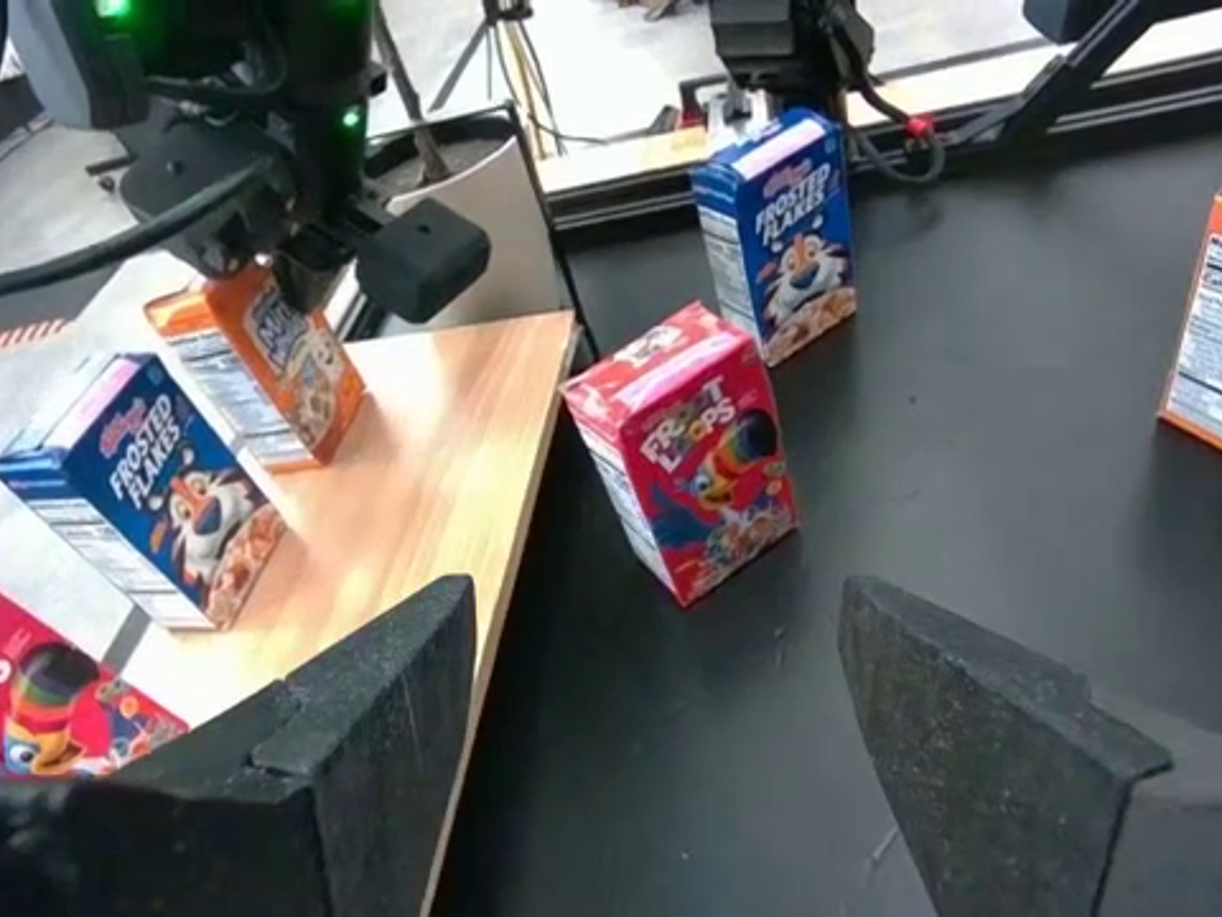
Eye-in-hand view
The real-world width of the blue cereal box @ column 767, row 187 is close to 8.1 cm.
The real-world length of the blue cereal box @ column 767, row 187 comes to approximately 12.4 cm.
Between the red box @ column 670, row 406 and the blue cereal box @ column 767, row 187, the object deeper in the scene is the blue cereal box.
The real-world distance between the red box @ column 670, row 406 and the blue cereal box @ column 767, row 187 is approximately 16.9 cm.
